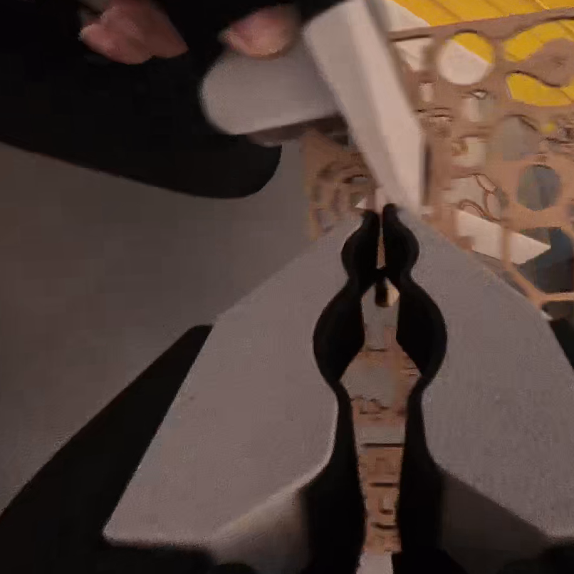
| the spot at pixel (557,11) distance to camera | 15 cm |
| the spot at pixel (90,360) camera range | 25 cm |
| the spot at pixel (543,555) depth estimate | 6 cm |
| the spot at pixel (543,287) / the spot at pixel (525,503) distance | 13 cm |
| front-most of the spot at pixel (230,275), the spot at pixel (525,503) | the spot at pixel (525,503) |
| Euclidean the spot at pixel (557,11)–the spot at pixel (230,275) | 19 cm |
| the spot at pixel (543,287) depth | 18 cm |
